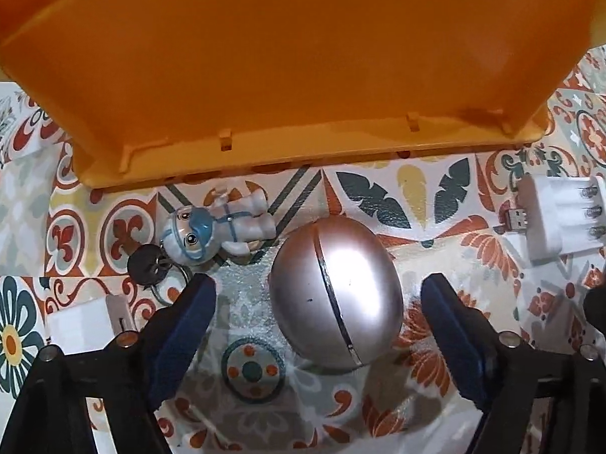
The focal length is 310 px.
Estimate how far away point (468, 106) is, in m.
0.147
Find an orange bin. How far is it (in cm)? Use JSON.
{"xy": [306, 7], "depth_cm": 7.8}
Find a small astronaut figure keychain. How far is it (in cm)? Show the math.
Pixel: (197, 231)
Opposite edges: (188, 206), (206, 262)
Span in the image = √((206 − 188)² + (262 − 206)²) = 59 px
Real span ≈ 2.5 cm
Distance = focal length × real span ÷ span in the image = 310 × 2.5 ÷ 59 = 13.1 cm
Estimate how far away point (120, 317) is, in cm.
11.8
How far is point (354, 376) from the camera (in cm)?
12.2
